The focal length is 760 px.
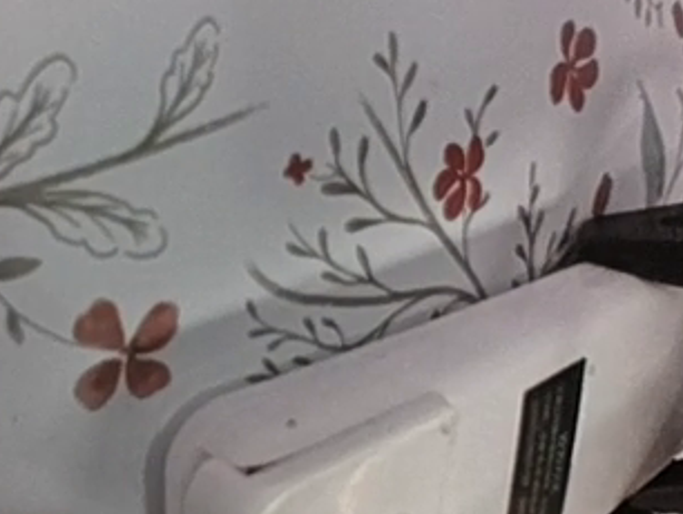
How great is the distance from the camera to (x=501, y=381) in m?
0.10

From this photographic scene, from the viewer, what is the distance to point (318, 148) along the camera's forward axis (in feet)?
0.31

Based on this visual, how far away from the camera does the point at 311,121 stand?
0.304ft

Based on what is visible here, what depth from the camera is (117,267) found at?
7.9 centimetres

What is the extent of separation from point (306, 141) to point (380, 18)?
2.0 centimetres

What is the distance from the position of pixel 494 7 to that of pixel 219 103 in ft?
0.17

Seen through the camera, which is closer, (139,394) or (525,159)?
(139,394)

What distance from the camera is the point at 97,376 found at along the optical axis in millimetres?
81

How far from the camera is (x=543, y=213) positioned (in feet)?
0.44

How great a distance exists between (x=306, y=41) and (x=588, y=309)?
0.06 m

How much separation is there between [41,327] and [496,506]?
73 mm

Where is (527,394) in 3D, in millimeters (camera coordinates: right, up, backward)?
(28, -20, -109)

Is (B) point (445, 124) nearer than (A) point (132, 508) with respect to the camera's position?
No

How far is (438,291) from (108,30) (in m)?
0.07

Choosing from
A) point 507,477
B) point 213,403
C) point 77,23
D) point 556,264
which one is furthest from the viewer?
point 556,264

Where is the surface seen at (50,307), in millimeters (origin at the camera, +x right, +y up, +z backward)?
(-30, -5, -75)

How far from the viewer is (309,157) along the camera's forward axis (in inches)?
3.68

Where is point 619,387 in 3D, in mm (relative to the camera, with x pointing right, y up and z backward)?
(50, -23, -128)

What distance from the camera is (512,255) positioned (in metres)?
0.13

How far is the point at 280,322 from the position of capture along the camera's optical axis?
0.10 meters

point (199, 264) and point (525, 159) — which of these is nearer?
point (199, 264)

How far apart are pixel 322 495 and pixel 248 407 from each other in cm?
1.4

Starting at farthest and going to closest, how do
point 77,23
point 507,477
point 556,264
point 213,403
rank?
point 556,264 > point 507,477 > point 213,403 > point 77,23
